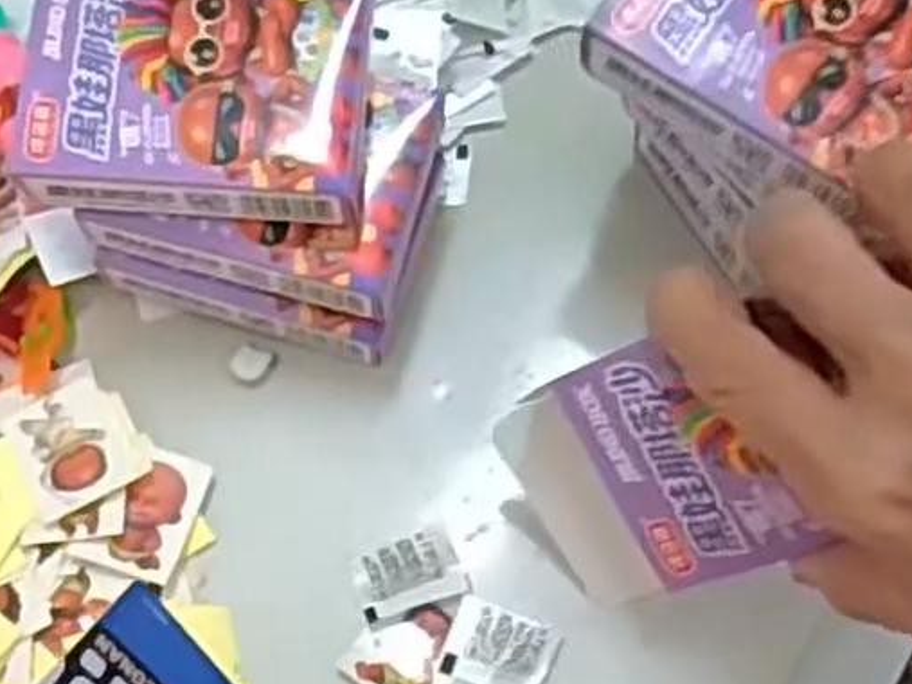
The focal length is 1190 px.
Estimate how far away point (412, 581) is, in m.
0.348
